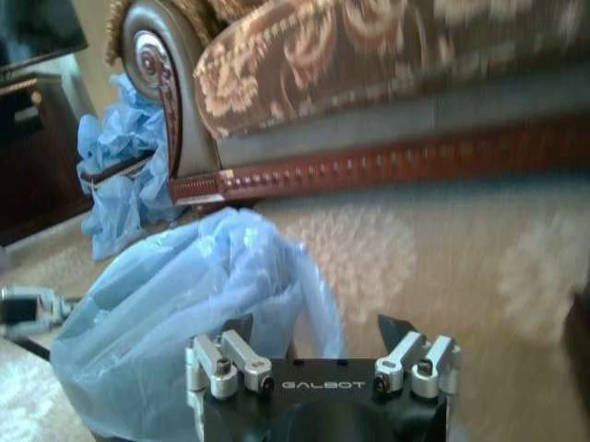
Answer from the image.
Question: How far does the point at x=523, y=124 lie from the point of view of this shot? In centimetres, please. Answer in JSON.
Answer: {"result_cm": 64.7}

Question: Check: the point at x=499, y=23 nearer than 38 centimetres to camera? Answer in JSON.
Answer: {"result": false}

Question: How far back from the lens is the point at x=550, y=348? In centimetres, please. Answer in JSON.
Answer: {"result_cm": 44.1}

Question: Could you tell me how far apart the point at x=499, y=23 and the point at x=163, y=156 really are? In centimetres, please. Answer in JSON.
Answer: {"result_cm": 123.5}

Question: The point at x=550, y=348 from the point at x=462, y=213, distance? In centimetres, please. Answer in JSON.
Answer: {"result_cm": 35.1}

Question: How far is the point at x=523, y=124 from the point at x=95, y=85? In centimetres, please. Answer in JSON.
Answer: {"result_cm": 245.5}

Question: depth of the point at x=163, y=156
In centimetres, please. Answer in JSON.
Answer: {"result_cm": 131.9}

